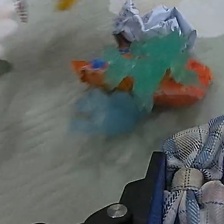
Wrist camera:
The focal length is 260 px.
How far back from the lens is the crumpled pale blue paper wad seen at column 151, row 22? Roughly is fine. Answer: About 160 mm.
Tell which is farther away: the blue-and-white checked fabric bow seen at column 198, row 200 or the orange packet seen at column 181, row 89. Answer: The orange packet.
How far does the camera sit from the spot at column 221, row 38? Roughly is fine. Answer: About 190 mm.
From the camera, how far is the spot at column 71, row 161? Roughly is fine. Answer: About 156 mm.
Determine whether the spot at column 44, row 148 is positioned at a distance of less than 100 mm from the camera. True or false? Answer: False.
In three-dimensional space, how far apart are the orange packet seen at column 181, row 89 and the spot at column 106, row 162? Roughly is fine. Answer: About 59 mm.
